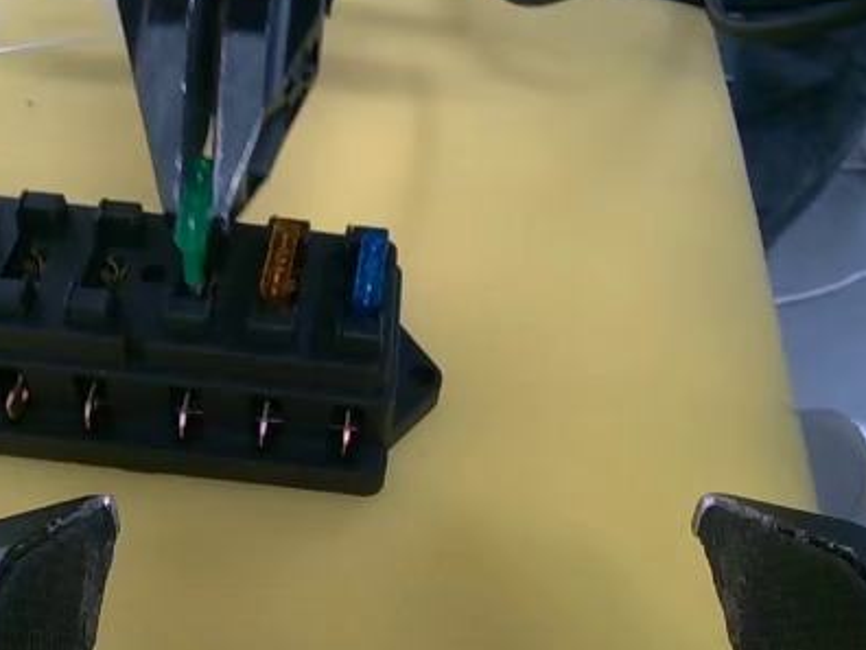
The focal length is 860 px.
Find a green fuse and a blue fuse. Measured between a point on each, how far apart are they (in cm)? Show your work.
Green fuse: at (197, 200), depth: about 14.5 cm
Blue fuse: at (372, 261), depth: about 15.1 cm
Difference in the image plane: about 3.1 cm
Depth difference = 15.1 - 14.5 = 0.6 cm
Distance = sqrt(difference in the image plane^2 + depth difference^2) = sqrt(3.1^2 + 0.6^2) = 3.2 cm
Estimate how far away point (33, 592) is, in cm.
7.7
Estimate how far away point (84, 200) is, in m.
0.217
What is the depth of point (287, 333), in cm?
14.6
